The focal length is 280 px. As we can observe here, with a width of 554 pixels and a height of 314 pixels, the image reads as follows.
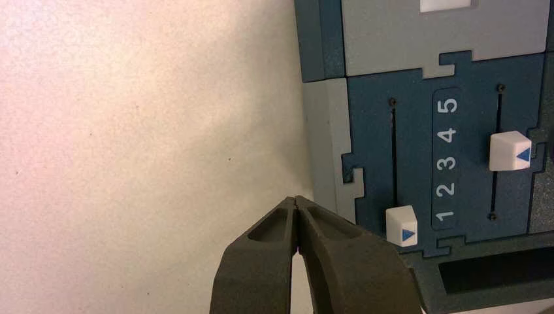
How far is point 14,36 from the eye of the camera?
208mm

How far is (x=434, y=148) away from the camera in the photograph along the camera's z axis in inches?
5.98

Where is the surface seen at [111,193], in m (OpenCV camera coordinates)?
(-0.140, 0.030, 0.238)

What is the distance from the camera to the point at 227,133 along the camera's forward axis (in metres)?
0.232

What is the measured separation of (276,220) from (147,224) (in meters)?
0.183

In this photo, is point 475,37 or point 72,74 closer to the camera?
point 475,37

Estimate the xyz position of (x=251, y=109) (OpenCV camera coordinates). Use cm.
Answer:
(-2.0, -3.9, 22.9)

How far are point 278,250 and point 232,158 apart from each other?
16.1 centimetres

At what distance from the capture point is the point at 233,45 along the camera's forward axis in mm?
217

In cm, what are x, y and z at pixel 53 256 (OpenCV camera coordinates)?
(-19.8, 8.7, 24.8)

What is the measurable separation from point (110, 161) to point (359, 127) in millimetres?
200

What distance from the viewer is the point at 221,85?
0.733 ft

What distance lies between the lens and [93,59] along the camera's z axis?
21.4 centimetres

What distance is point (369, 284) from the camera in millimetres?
69

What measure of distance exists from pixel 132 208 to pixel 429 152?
230mm

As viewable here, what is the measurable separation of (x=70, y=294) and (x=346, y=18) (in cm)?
31.9

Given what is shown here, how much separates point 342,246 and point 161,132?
19.0 centimetres

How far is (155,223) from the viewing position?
0.247 m

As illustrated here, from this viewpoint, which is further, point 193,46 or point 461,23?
point 193,46

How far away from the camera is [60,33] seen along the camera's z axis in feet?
0.686

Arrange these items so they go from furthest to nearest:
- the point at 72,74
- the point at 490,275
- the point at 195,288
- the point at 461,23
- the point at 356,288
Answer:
the point at 195,288, the point at 72,74, the point at 490,275, the point at 461,23, the point at 356,288

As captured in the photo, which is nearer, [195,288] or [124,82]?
[124,82]

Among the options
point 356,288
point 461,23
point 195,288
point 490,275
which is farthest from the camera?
point 195,288
